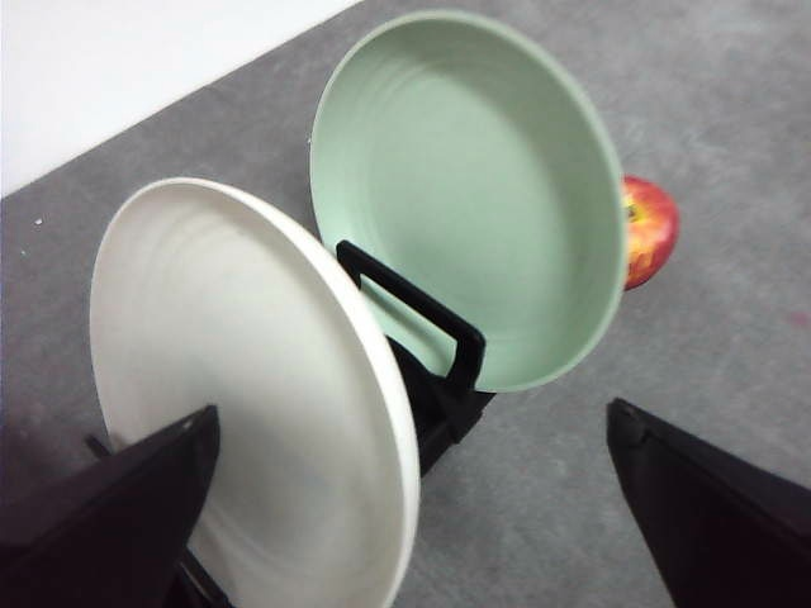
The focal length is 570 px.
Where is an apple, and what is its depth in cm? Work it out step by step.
Location: (651, 208)
Edge pixels: (650, 182), (652, 276)
Size in the image = √((652 - 650)² + (276 - 182)²) = 94 px
Physical size ≈ 6.1 cm
Depth = focal length · physical size / size in the image = 570 · 6.1 / 94 = 37.0 cm
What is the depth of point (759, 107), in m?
0.517
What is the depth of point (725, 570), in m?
0.093
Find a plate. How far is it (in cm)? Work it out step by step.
Location: (463, 158)
Edge pixels: (342, 61), (613, 315)
Size in the image = √((613 - 342)² + (315 - 61)²) = 371 px
Physical size ≈ 19.3 cm
Depth = focal length · physical size / size in the image = 570 · 19.3 / 371 = 29.7 cm
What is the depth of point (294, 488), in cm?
26.1
